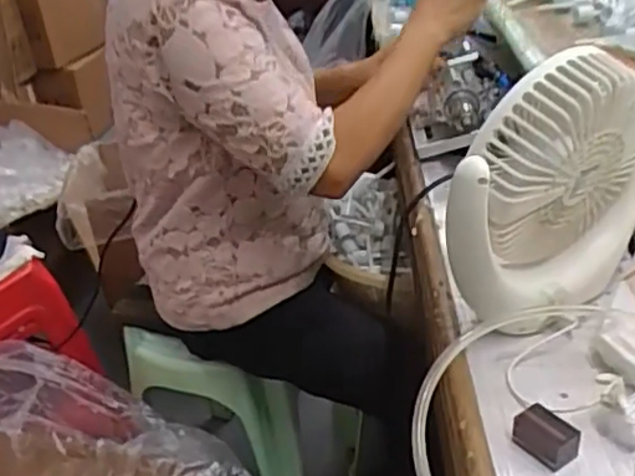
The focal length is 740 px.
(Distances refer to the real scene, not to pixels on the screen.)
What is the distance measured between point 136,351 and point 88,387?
14.3 cm

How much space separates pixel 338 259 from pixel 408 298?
0.115 meters

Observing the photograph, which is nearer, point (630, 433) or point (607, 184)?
point (630, 433)

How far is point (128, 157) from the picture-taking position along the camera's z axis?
2.945 ft

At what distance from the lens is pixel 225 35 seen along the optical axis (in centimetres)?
77.0

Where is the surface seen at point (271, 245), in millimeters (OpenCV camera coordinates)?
(-59, 10, 942)

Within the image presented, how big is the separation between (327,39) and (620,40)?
1146 millimetres

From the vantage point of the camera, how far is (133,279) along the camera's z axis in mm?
1441

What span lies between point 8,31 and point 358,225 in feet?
6.408

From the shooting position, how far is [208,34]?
772 millimetres

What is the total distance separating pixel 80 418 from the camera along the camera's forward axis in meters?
0.972

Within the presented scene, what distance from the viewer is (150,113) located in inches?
33.27

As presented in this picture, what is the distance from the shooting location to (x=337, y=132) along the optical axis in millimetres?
759

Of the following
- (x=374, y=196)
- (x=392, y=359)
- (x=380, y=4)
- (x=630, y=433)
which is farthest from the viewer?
(x=380, y=4)

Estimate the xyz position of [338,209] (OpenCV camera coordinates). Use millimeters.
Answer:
(30, -40, 1063)

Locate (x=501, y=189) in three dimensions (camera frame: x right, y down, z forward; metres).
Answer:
(0.130, -0.034, 0.524)

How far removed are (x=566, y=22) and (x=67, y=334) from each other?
0.950m

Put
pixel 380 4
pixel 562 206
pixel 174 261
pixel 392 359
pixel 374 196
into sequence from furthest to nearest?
pixel 380 4
pixel 374 196
pixel 174 261
pixel 392 359
pixel 562 206

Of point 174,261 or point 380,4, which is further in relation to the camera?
point 380,4

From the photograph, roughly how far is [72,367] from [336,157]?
0.518 meters

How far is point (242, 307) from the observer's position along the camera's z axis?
0.960 meters

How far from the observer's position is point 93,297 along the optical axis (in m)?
1.537

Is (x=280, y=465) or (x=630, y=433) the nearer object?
(x=630, y=433)
